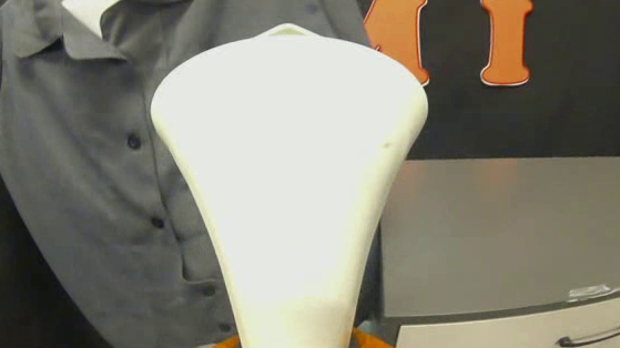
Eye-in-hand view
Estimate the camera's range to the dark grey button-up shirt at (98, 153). The depth is 355mm.
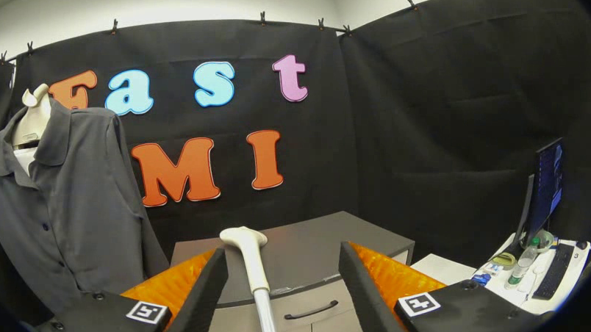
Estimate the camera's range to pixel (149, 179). The depth is 972mm.
